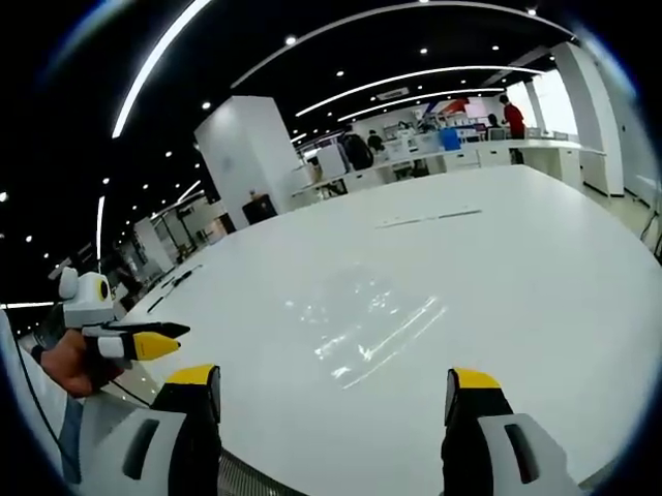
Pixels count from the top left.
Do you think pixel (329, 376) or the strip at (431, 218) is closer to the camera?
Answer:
pixel (329, 376)
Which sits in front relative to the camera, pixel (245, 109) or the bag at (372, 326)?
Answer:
the bag at (372, 326)
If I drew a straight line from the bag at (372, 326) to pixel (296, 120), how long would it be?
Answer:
242.0 inches
